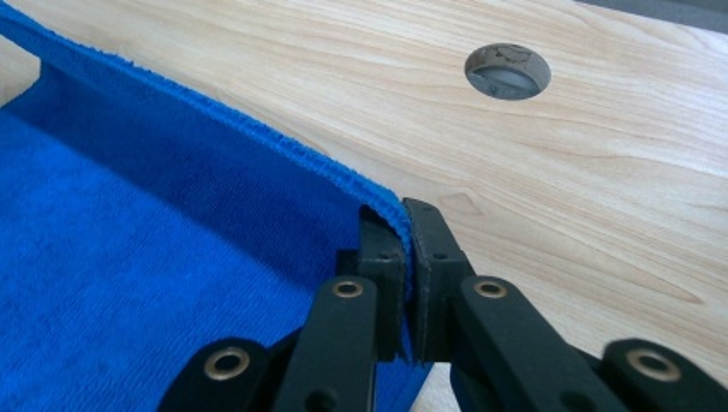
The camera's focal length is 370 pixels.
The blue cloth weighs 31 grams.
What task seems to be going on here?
The gripper seems to be picking up or folding a blue cloth by its edge.
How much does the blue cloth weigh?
The blue cloth weighs 31 grams.
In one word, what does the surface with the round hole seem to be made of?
Wood
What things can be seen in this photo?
A blue cloth, a black gripper and a light wood-grain surface with a round hole in it are in view.
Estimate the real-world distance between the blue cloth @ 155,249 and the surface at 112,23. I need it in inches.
About 8 inches.
